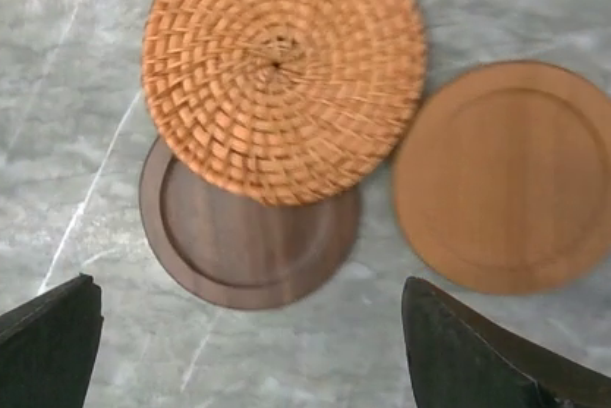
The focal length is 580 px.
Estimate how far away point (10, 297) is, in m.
0.261
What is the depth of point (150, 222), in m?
0.240
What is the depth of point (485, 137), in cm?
21.6
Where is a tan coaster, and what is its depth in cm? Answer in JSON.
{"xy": [283, 55], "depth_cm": 21.7}
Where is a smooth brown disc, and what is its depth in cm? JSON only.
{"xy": [515, 165], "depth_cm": 21.7}
